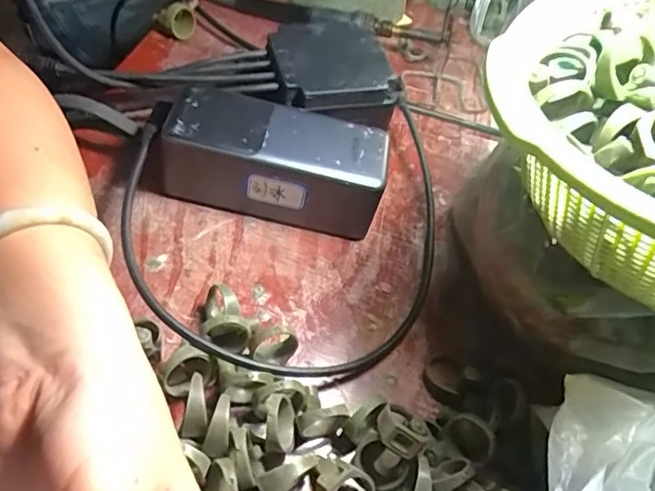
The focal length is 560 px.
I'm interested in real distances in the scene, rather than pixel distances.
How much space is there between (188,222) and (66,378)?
0.157 m

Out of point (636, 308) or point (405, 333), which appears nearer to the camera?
point (636, 308)

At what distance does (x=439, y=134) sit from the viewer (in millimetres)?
429

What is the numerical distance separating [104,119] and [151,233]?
73 mm

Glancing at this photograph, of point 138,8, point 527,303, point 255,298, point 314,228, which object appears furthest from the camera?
point 138,8

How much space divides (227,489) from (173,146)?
183 millimetres

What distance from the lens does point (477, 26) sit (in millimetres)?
520

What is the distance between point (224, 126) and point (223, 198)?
0.143ft

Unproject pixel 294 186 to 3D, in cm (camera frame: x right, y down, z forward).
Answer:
(-1.9, -3.3, 31.7)

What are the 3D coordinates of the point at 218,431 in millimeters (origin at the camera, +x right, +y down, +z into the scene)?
(-48, 81, 246)

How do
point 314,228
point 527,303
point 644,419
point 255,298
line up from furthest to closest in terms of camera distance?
point 314,228, point 255,298, point 527,303, point 644,419

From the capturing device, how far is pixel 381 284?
334 mm

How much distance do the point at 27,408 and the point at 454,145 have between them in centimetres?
33.6

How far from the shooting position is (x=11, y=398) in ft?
0.633

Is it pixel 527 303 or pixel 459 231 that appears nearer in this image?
pixel 527 303

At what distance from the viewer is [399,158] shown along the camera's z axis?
409 mm

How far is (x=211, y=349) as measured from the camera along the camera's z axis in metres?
0.263

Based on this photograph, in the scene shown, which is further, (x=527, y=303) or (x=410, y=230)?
(x=410, y=230)

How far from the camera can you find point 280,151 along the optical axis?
316 millimetres

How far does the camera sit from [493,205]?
29.9 cm

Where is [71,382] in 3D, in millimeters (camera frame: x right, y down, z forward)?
(-85, 46, 187)

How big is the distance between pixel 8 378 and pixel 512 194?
0.233 metres

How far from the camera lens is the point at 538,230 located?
0.865 ft
